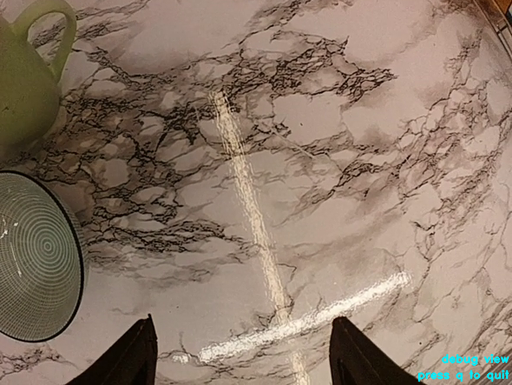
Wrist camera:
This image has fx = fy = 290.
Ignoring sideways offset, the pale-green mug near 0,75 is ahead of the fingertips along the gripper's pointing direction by 64 millimeters.
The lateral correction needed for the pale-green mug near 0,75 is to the left.
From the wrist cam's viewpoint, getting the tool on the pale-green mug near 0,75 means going up.
